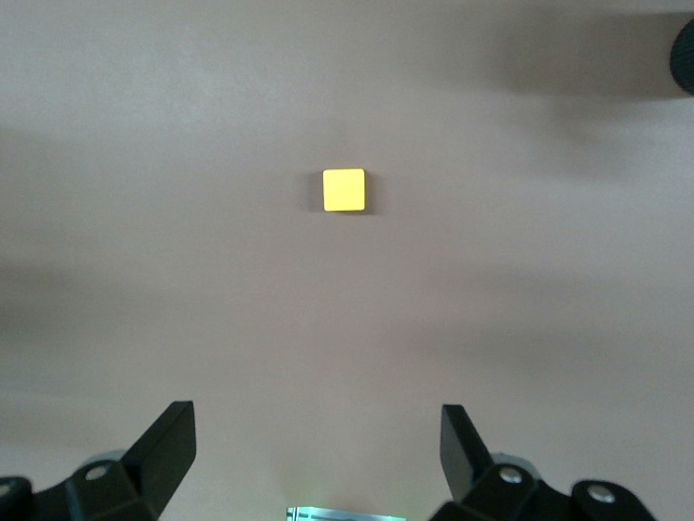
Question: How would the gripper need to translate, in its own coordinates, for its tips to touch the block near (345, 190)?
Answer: Right: 0.009 m / up: 0.106 m / forward: 0.367 m.

